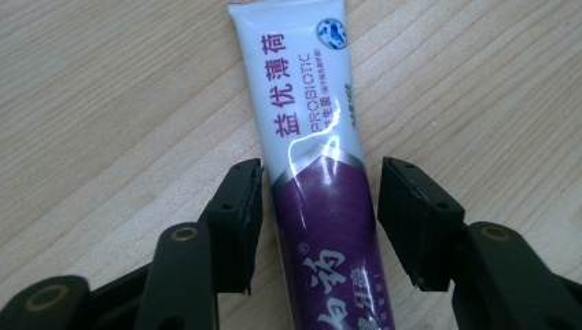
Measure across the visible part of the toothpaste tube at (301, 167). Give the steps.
Actual size: about 3.2 cm
Edge pixels: (268, 173), (363, 158)
Size in pixels = sqrt((363 - 268)^2 + (173 - 158)^2) = 96 px
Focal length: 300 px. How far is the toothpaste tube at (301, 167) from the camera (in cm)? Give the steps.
Depth = focal length * actual size / size in pixels = 300 * 3.2 / 96 = 10.0 cm
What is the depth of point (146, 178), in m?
0.11
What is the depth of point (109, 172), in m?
0.11
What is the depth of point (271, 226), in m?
0.11
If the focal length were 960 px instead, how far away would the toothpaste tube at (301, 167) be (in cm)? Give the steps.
Depth = focal length * actual size / size in pixels = 960 * 3.2 / 96 = 32.0 cm
